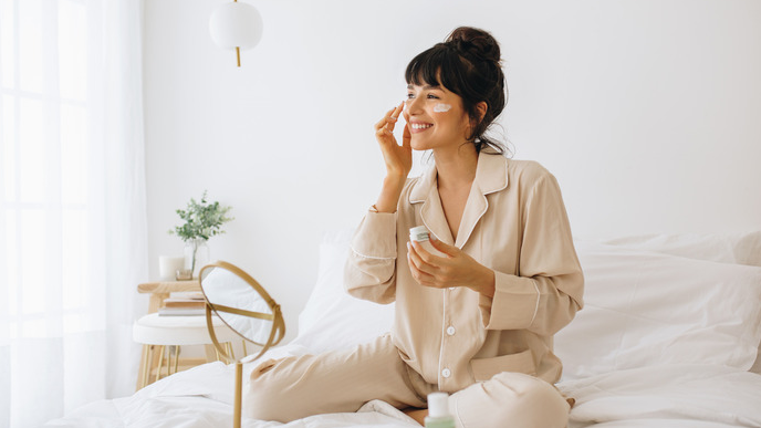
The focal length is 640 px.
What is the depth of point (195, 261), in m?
2.83
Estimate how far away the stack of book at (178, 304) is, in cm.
231.4
